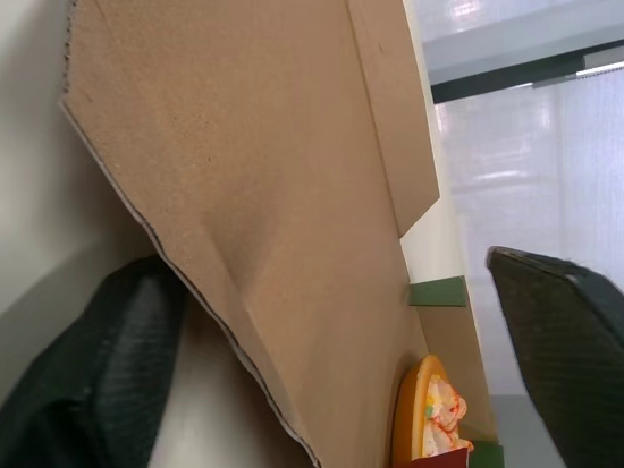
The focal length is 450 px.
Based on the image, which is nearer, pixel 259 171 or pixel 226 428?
pixel 226 428

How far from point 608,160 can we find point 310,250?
86.0 cm

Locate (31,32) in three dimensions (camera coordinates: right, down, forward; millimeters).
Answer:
(-46, -33, 71)

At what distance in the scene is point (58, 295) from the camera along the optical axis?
7.5 centimetres

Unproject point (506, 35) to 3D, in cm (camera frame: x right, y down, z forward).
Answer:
(33.4, -34.1, 76.6)

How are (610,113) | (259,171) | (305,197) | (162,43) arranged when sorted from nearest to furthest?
(162,43) < (259,171) < (305,197) < (610,113)

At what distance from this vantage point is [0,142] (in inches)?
2.65

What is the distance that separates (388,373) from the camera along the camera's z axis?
0.904ft

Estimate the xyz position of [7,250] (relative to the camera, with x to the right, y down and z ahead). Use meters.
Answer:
(-0.047, 0.003, 0.069)

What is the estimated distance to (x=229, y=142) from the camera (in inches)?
4.62

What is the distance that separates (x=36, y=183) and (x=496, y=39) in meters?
0.857

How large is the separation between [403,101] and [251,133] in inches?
8.07

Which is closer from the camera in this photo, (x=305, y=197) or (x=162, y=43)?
(x=162, y=43)

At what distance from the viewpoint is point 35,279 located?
0.072 m

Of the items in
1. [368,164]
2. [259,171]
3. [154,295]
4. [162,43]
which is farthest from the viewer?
[368,164]

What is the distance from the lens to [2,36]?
0.223ft

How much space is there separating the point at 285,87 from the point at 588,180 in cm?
86.1

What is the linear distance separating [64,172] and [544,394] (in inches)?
3.64

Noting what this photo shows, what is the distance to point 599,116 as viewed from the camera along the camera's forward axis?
773 mm

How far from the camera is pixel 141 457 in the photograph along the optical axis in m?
0.068

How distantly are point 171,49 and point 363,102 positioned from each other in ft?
0.648

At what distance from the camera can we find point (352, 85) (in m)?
0.263

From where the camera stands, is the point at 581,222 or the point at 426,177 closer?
the point at 426,177
